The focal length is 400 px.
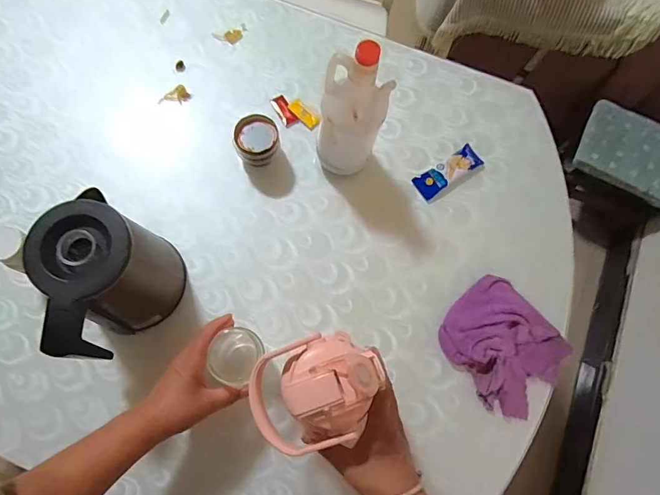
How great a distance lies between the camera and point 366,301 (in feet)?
1.957

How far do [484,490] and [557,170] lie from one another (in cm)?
50.9

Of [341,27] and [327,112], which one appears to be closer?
[327,112]

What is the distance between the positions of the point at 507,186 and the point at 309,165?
1.065ft

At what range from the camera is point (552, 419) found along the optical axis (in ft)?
4.364

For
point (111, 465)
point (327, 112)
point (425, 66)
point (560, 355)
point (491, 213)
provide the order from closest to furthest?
1. point (111, 465)
2. point (327, 112)
3. point (560, 355)
4. point (491, 213)
5. point (425, 66)

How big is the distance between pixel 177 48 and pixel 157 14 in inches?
3.19

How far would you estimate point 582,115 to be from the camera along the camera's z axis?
1.389 metres

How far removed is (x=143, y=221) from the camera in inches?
23.50

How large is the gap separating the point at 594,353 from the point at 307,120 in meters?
1.234

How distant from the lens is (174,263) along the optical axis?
52.6cm

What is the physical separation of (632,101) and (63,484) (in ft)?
5.658

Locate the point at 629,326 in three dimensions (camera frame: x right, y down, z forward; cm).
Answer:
(89.7, 24.3, 126.0)

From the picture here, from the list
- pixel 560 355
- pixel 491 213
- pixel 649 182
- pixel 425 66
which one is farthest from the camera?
pixel 649 182

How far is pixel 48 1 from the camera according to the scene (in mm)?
694

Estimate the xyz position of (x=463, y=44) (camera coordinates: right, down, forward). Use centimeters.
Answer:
(43.9, -67.2, 138.5)

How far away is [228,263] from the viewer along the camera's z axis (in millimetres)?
586

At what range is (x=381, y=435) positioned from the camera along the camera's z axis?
1.296 ft

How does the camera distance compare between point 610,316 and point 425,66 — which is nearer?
point 425,66

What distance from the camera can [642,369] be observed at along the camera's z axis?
1.144m

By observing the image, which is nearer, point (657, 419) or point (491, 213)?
point (491, 213)

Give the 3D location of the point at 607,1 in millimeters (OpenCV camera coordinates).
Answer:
(736, -655, 1149)

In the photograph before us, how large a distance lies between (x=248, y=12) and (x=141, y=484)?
782 mm
